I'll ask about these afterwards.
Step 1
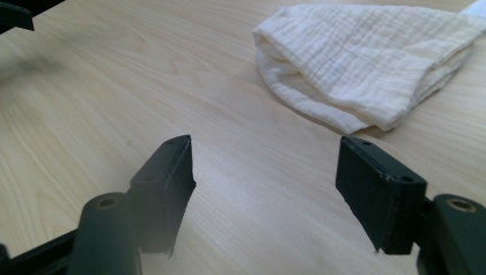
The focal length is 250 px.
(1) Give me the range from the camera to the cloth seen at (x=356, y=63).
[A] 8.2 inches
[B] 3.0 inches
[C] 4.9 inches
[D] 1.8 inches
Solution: [A]
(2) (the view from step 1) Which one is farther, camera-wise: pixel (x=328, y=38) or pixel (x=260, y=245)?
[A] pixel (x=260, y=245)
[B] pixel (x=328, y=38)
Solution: [B]
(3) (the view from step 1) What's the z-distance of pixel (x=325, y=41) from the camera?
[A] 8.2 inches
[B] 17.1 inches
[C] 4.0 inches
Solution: [A]
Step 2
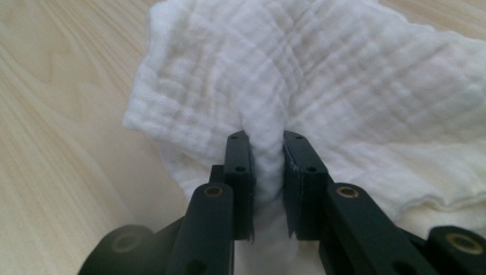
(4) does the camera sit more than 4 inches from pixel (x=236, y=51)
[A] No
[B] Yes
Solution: [B]
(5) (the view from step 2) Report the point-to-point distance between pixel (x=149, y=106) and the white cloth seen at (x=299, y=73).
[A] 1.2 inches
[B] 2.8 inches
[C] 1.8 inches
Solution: [B]
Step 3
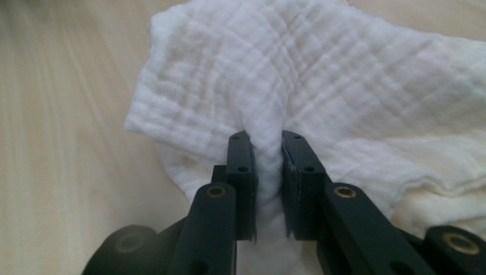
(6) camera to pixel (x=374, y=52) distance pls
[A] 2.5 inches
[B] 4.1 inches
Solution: [B]
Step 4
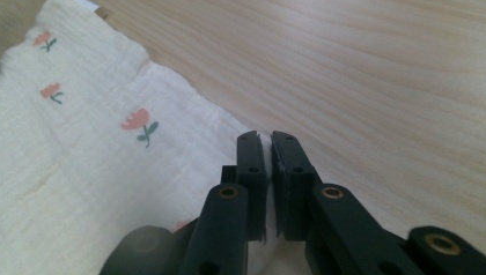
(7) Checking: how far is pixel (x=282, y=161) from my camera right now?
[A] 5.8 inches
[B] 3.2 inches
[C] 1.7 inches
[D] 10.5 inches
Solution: [B]
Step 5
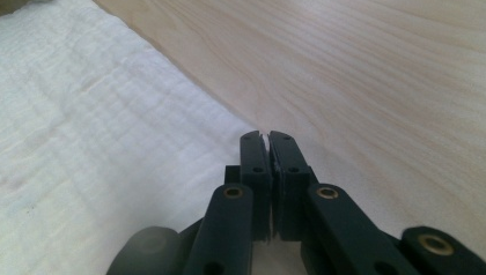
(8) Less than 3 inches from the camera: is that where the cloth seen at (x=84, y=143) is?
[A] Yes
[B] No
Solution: [B]
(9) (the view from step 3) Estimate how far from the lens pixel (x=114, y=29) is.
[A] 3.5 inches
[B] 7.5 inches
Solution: [B]
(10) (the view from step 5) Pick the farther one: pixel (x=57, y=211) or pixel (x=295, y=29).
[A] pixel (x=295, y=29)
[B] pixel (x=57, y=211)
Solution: [A]
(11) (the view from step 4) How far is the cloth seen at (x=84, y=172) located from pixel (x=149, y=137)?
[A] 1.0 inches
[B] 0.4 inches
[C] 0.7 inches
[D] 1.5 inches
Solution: [D]
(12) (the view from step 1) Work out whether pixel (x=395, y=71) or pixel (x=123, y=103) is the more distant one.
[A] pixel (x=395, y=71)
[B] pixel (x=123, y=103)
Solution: [B]
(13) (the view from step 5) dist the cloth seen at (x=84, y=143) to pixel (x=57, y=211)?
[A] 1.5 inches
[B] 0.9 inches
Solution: [A]
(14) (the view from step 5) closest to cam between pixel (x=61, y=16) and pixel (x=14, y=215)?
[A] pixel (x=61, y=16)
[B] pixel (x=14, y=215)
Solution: [B]
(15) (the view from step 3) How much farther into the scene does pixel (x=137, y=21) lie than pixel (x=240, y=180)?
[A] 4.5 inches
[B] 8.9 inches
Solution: [A]
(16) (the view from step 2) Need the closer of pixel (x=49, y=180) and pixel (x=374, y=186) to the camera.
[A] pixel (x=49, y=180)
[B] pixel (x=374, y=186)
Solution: [B]
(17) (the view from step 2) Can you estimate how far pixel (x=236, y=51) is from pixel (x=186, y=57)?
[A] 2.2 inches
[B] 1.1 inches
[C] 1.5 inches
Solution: [B]
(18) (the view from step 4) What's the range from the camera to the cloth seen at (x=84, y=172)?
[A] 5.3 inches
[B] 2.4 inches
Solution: [A]
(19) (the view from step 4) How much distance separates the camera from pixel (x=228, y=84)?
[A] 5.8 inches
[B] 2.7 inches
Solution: [A]
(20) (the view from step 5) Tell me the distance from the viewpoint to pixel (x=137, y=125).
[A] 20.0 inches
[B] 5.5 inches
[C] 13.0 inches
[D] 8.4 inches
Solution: [B]
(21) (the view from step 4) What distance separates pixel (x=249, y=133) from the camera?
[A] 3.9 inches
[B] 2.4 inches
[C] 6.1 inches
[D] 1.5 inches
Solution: [A]
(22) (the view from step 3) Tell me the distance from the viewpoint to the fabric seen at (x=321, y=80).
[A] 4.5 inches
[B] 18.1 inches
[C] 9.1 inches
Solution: [A]
